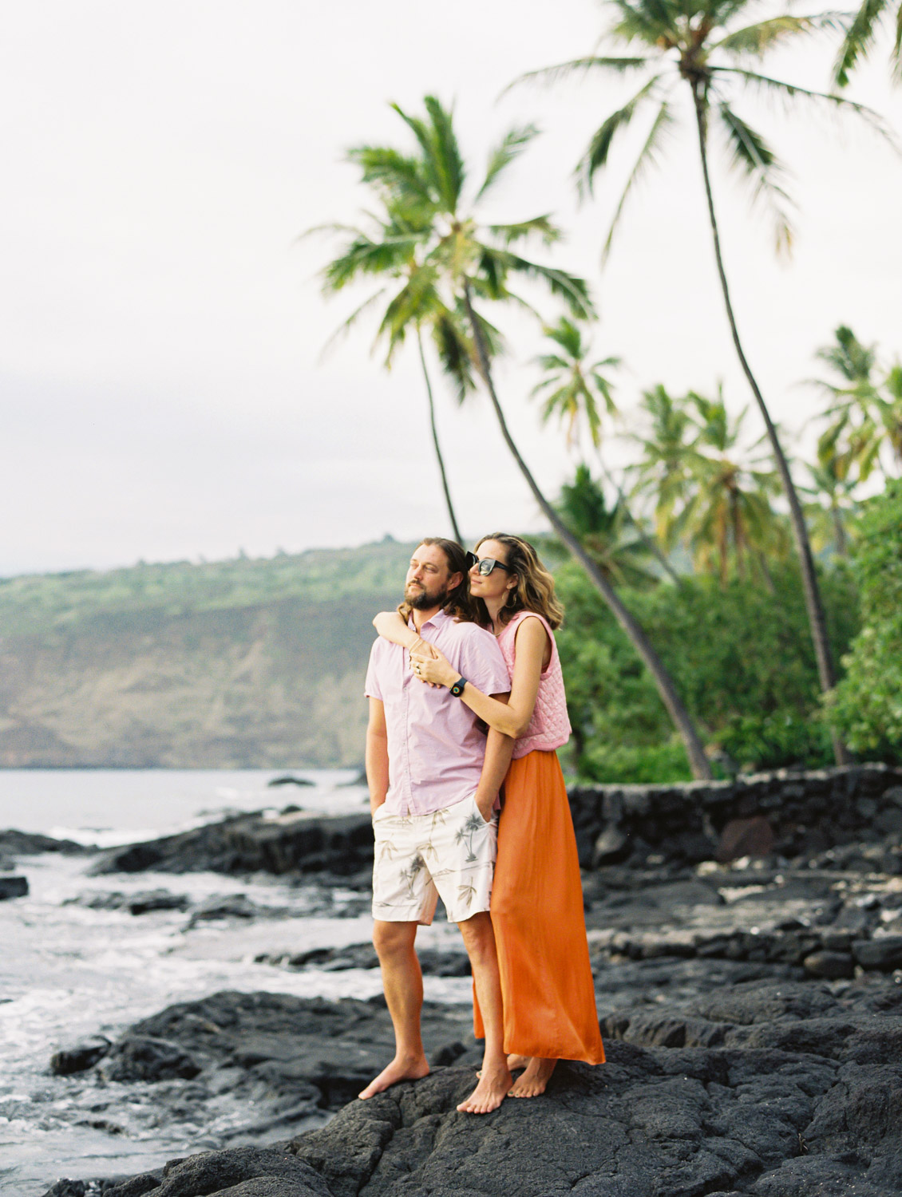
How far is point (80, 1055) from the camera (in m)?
6.387
